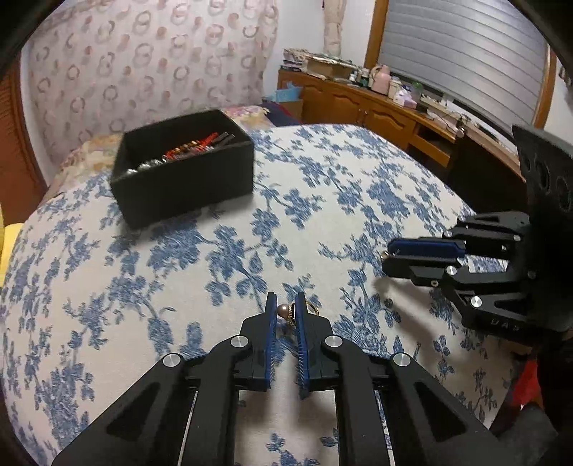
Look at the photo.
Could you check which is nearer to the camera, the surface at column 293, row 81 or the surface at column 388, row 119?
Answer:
surface at column 388, row 119
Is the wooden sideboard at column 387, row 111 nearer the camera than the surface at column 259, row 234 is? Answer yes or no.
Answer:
no
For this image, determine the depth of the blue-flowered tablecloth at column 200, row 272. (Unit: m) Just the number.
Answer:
0.153
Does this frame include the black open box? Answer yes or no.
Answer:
yes
